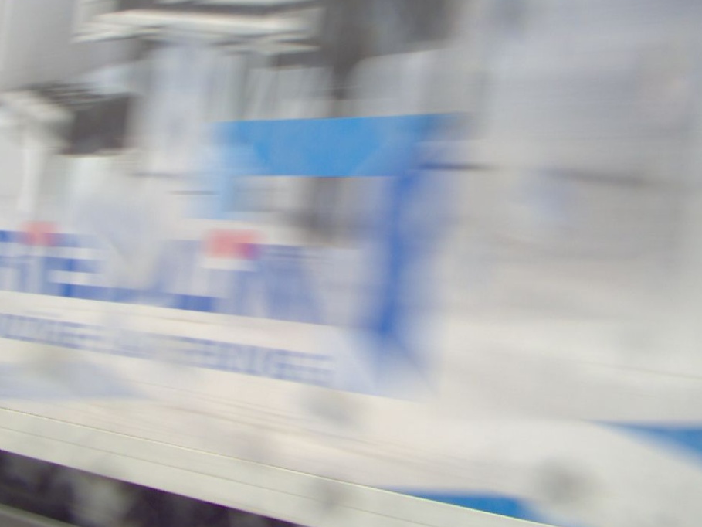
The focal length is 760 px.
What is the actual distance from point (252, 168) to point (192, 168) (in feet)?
0.78

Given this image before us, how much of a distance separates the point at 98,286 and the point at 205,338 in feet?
1.57

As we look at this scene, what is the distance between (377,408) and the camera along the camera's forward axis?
7.10 feet

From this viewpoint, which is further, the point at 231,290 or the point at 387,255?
the point at 231,290

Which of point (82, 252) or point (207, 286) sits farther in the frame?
point (82, 252)

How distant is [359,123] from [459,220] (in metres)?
0.41

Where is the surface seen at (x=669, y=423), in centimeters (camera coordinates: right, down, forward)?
(76, 37, 192)

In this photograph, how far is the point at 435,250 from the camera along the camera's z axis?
220 cm

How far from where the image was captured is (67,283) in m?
2.61

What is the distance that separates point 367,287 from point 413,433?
0.42 metres

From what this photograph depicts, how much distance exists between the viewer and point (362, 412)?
217cm

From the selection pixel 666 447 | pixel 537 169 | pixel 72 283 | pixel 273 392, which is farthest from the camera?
pixel 72 283

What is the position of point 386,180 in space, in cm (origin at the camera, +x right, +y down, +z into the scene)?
(10, -23, 226)

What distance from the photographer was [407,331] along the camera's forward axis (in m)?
2.19

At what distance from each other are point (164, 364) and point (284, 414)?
457 mm

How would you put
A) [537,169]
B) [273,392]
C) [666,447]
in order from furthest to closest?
[273,392] → [537,169] → [666,447]

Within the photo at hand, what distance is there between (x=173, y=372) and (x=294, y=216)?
62 cm

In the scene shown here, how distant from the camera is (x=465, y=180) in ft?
7.25

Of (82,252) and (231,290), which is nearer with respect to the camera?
(231,290)

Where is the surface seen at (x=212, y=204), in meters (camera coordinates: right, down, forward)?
(-0.45, -0.18, 2.46)

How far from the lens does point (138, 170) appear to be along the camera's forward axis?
2.56 metres

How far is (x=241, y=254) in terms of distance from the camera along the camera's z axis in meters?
2.40

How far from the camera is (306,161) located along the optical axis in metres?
2.36
